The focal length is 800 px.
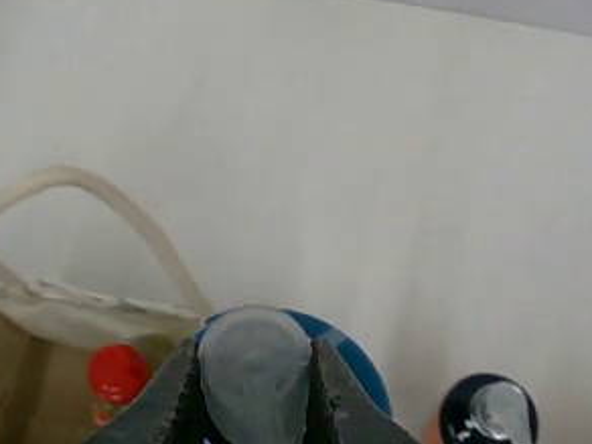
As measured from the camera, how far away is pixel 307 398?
0.144m

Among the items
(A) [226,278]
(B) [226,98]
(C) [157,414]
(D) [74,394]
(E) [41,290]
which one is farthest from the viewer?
(B) [226,98]

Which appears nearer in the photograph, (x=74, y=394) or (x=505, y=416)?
(x=505, y=416)

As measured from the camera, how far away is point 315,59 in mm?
705

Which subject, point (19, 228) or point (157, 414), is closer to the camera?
point (157, 414)

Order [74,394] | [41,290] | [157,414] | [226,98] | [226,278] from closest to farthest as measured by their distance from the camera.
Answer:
[157,414], [41,290], [74,394], [226,278], [226,98]

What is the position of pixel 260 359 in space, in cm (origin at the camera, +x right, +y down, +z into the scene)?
(-0.7, 2.5, 14.4)

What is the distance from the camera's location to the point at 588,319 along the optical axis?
0.599m

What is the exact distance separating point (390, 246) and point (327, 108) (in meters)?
0.137

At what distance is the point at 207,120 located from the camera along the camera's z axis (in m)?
0.682

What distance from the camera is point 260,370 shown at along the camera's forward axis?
0.143m

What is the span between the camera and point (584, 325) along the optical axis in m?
0.596

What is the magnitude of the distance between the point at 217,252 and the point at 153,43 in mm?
216

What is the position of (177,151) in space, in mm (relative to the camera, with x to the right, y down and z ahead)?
(-100, -60, 670)

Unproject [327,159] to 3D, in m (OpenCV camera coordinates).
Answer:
(0.025, -0.052, 0.663)

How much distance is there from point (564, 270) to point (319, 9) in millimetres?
318

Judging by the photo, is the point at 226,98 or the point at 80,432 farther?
the point at 226,98

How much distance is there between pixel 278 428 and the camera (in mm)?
142

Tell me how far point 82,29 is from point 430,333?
417mm

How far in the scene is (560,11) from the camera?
683 millimetres

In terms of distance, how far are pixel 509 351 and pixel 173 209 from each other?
0.285 metres

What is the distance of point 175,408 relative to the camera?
10.7cm

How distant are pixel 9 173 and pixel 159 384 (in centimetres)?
59.7
